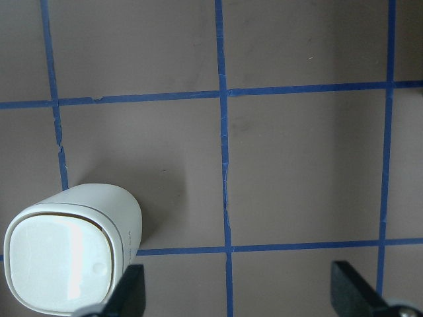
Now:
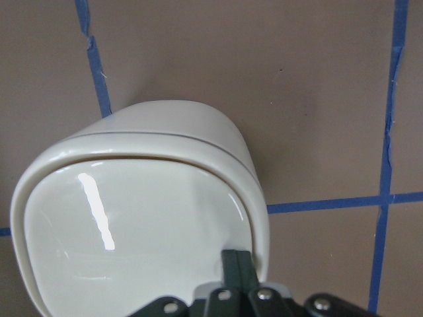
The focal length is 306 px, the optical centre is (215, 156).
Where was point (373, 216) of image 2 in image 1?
[222, 259]
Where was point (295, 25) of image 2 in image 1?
[170, 149]
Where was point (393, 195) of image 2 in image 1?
[233, 247]
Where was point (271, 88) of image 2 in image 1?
[158, 180]
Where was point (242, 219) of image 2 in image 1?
[107, 245]
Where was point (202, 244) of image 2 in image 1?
[89, 255]
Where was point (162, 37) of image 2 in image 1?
[100, 150]
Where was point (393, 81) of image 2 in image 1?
[225, 180]
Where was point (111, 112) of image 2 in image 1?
[68, 188]
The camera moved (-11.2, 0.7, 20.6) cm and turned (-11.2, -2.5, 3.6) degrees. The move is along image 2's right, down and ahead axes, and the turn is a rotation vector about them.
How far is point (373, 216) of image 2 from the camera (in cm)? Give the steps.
Match in image 1: (222, 259)
Lens distortion: small
With the camera's turn undone = (222, 259) rotated by (11.2, 2.5, -3.6) degrees = (239, 195)
Shift in x = 239 - 373 = -134 px
Pixels from centre = 239 - 215 = 24 px
Depth = (focal length * move right - pixels from centre * move ahead) / shift = (306 * (-11.2) - 24 * 20.6) / (-134) = (-3427.2 - 494.4) / (-134) = -3921.6 / (-134) = 29.3 cm
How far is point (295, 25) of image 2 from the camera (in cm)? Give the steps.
Match in image 1: (170, 149)
Lens distortion: small
With the camera's turn undone = (170, 149) rotated by (11.2, 2.5, -3.6) degrees = (180, 91)
Shift in x = 180 - 295 = -115 px
Pixels from centre = 180 - 215 = -35 px
Depth = (focal length * move right - pixels from centre * move ahead) / shift = (306 * (-11.2) - (-35) * 20.6) / (-115) = (-3427.2 - (-721)) / (-115) = -2706.2 / (-115) = 23.5 cm
